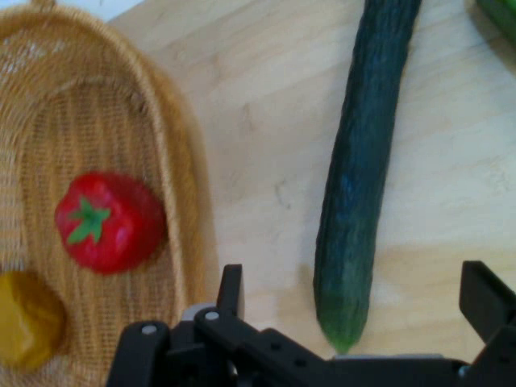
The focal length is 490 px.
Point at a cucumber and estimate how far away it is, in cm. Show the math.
Location: (363, 161)
Endpoints: (329, 167), (386, 177)
Size in pixels = sqrt((386 - 329)^2 + (177 - 167)^2) = 58 px
Actual size: about 3.7 cm
Distance from the camera = focal length * actual size / size in pixels = 490 * 3.7 / 58 = 31.3 cm
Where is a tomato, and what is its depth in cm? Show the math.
Location: (109, 222)
Endpoints: (64, 196), (155, 249)
Size in pixels = sqrt((155 - 64)^2 + (249 - 196)^2) = 105 px
Actual size: about 7.8 cm
Distance from the camera = focal length * actual size / size in pixels = 490 * 7.8 / 105 = 36.4 cm
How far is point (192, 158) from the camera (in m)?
0.40
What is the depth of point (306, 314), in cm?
36.9
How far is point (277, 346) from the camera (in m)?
0.11
